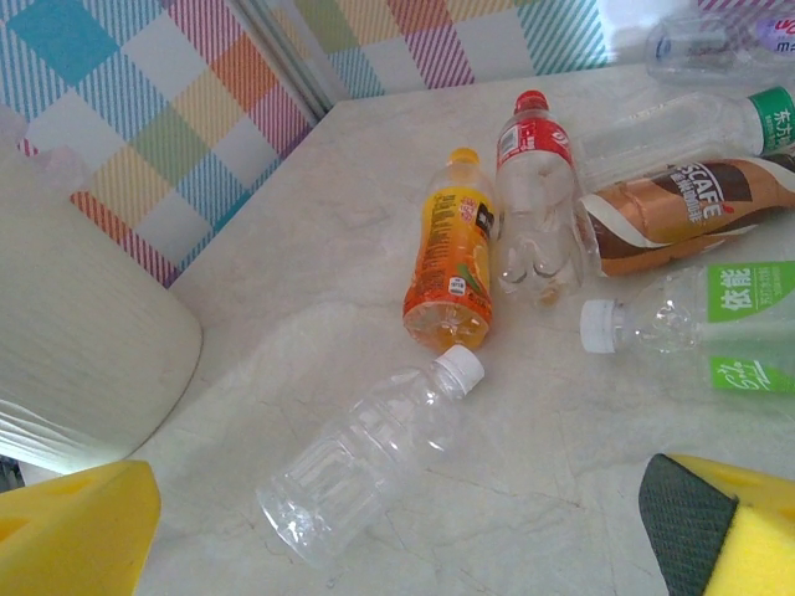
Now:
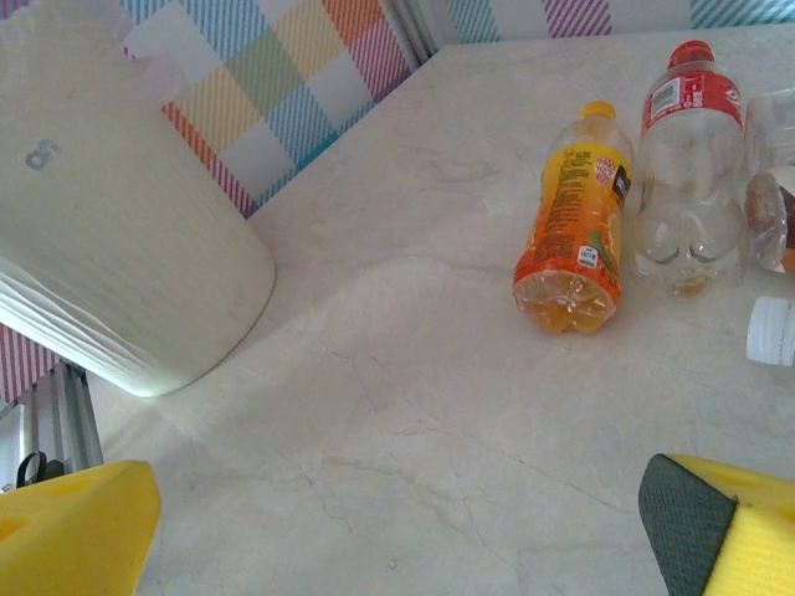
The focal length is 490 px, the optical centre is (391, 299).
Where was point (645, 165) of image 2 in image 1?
[500, 201]
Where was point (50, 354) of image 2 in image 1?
out of view
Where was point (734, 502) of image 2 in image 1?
on the gripper
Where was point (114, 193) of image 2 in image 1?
[29, 285]
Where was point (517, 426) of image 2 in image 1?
[424, 440]
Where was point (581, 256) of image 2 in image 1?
[452, 286]
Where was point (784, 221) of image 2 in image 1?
[595, 238]
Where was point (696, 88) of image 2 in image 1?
[529, 134]
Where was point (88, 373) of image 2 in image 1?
[21, 463]
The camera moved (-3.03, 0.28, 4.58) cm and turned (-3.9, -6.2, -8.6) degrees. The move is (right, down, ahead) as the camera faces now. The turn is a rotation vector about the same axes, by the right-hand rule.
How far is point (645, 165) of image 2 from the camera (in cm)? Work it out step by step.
Match in image 1: (500, 201)
Lens distortion: small
Corrected for the turn = (500, 201) rotated by (3.9, 6.2, 8.6) degrees = (576, 185)
Shift in x = 576 − 645 = -69 px
Pixels from centre = 576 − 391 = 185 px
Depth = (focal length × move right − pixels from centre × move ahead) / shift = (490 × (-3.03) − 185 × 4.58) / (-69) = (-1484.7 − 847.3) / (-69) = -2332 / (-69) = 33.8 cm
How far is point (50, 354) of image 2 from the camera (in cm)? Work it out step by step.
Match in image 1: out of view, so can't triangulate
Depth by eye ≈ 66.5 cm
